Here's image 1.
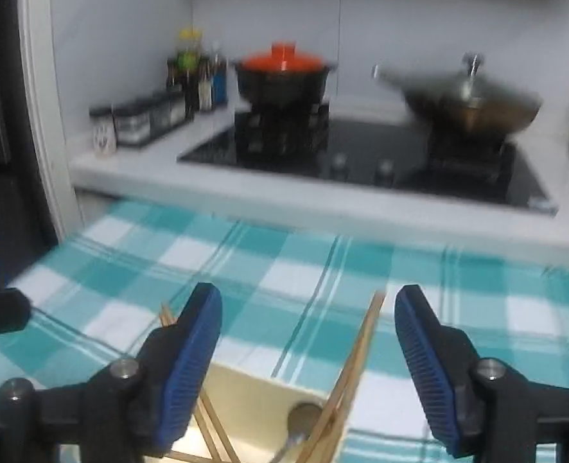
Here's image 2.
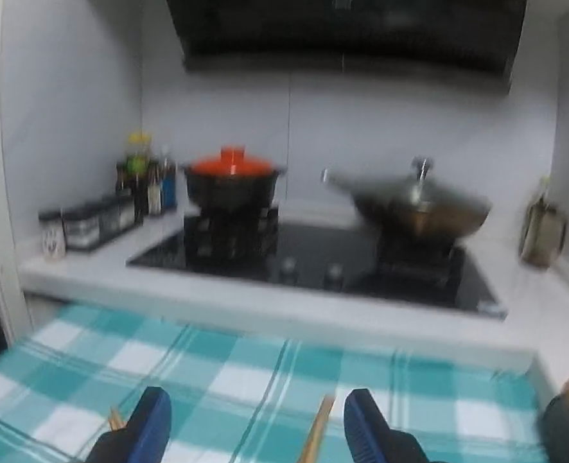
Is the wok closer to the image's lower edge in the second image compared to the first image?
yes
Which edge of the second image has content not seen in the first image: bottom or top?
top
